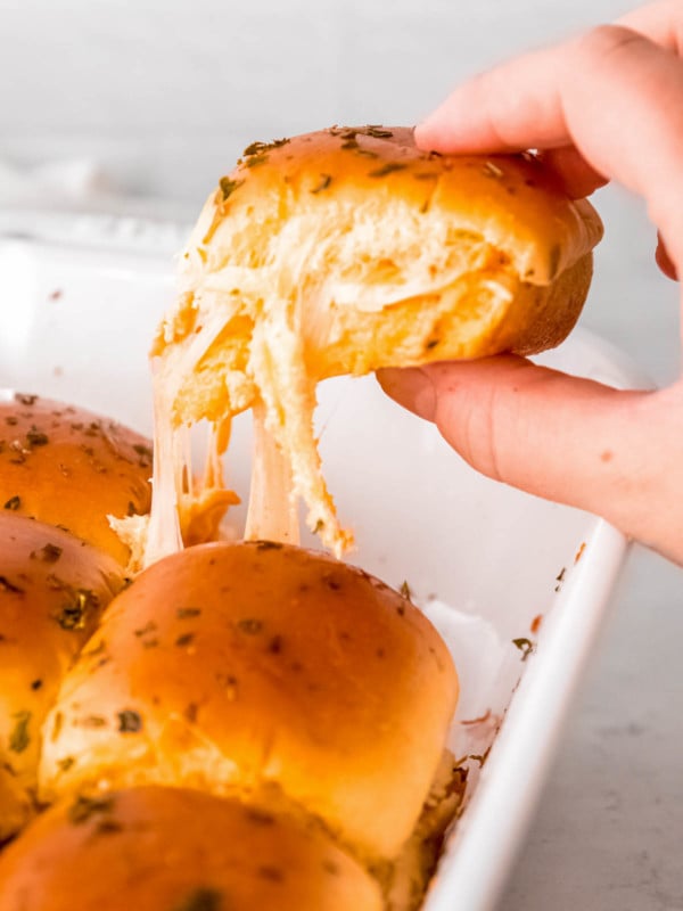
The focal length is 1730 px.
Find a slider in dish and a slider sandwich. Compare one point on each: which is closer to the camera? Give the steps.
Slider in dish: at (266, 699), depth: about 23.6 cm
Slider sandwich: at (347, 301), depth: about 26.8 cm
Comparison: 23.6 < 26.8
Closer to the camera: slider in dish
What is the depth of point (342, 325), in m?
0.271
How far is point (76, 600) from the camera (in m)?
0.265
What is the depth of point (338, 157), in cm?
26.7
